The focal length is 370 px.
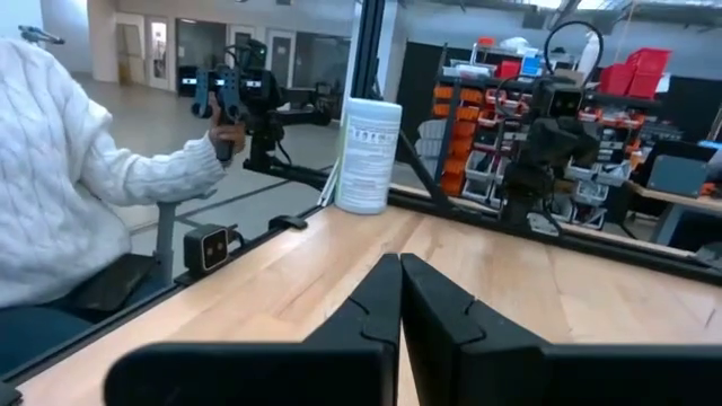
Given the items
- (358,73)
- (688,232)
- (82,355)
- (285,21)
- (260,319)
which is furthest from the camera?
(285,21)

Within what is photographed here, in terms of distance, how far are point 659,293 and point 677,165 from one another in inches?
69.90

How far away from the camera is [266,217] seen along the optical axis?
0.641 metres

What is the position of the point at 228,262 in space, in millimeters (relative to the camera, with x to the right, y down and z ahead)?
(-173, 72, 471)

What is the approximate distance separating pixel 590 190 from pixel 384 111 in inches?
74.30

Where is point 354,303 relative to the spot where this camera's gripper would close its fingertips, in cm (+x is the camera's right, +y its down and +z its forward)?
(-1.2, 0.1, -3.7)

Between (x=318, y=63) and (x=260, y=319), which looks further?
(x=318, y=63)

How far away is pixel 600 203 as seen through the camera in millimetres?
2079

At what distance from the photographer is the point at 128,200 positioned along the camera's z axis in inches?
27.81

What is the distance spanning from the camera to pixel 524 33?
3.957 metres

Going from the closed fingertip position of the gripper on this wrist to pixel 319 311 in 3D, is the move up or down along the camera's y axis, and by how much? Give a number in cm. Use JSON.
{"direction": "down", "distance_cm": 9.8}

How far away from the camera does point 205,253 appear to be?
42.6cm

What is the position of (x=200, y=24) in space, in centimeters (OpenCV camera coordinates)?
(-207.2, -231.9, 463.2)

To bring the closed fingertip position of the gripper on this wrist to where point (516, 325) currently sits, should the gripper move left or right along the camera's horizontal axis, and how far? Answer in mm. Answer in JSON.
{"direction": "right", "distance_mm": 17}

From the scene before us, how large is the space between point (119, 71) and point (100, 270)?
209.95 inches

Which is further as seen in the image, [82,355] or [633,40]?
[633,40]

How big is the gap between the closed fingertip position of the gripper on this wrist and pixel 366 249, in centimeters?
46.4

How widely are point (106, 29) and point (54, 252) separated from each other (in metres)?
5.448

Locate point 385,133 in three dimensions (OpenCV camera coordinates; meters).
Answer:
(0.041, -0.132, 0.671)

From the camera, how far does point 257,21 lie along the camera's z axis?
4.565m

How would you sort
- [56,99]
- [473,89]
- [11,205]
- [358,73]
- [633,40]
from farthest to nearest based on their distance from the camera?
[633,40] → [473,89] → [358,73] → [56,99] → [11,205]

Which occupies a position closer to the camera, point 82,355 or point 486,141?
point 82,355

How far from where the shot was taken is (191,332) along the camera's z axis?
13.44 inches

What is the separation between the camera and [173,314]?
0.361 meters

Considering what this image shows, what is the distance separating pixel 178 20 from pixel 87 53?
1.203 metres

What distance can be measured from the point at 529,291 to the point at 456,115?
2.393 meters

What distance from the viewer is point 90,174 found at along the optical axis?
0.650 metres
